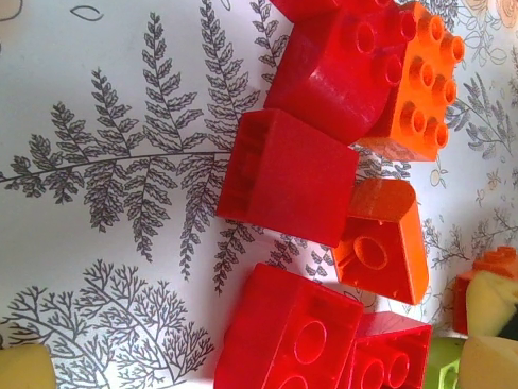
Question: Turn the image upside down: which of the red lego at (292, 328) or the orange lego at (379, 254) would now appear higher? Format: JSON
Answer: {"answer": "the red lego"}

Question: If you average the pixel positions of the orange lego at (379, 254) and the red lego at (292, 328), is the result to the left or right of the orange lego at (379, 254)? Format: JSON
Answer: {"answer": "left"}

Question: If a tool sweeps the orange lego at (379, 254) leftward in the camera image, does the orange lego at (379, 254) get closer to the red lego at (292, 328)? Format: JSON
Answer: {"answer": "yes"}

